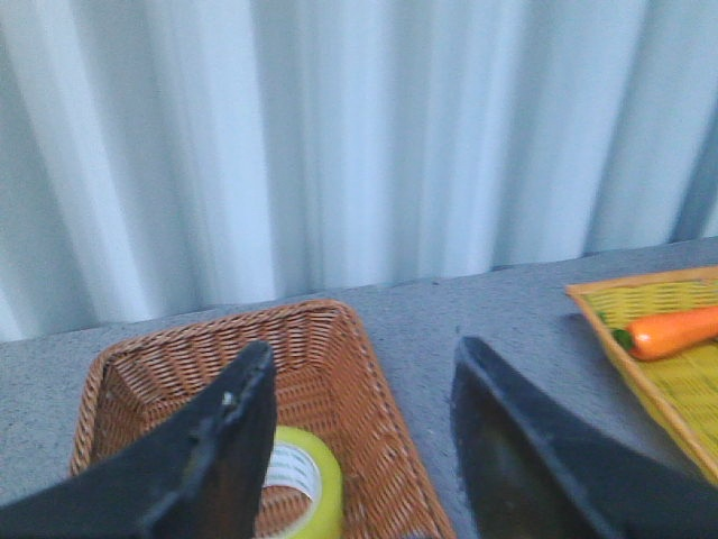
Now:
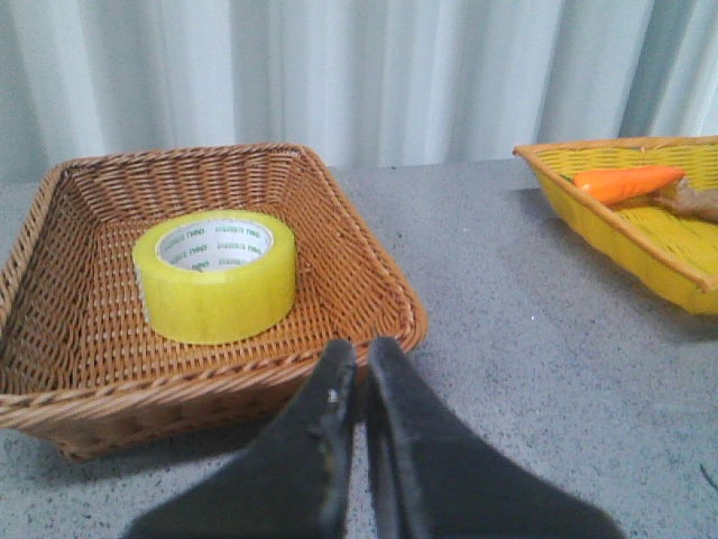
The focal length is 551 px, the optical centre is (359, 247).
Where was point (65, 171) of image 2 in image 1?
[108, 361]
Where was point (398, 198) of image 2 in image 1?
[443, 335]
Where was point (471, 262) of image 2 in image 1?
hidden
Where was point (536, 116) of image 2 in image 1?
[586, 213]
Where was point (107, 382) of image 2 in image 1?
out of view
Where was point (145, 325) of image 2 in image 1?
out of view
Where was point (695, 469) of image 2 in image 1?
out of view
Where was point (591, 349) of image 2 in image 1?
out of view
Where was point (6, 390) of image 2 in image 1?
out of view
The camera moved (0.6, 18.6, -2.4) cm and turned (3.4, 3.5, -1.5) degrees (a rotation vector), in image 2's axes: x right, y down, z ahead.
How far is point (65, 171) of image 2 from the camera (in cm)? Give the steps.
In image 1: (108, 361)
Lens distortion: small
Corrected for the turn = (108, 361) rotated by (-3.4, -3.5, 1.5) degrees = (59, 392)
Parallax in y = 392 − 171 = 221 px
Pixels from centre = 392 − 247 = 145 px
Depth = (focal length × move down − pixels from centre × move ahead) ÷ parallax = (551 × 18.6 − 145 × (-2.4)) ÷ 221 = (10248.6 − (-348)) ÷ 221 = 10596.6 ÷ 221 = 47.9 cm
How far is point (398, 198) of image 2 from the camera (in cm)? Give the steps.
In image 1: (443, 335)
Lens distortion: small
Corrected for the turn = (443, 335) rotated by (-3.4, -3.5, 1.5) degrees = (407, 370)
Parallax in y = 370 − 198 = 172 px
Pixels from centre = 370 − 247 = 123 px
Depth = (focal length × move down − pixels from centre × move ahead) ÷ parallax = (551 × 18.6 − 123 × (-2.4)) ÷ 172 = (10248.6 − (-295.2)) ÷ 172 = 10543.8 ÷ 172 = 61.3 cm
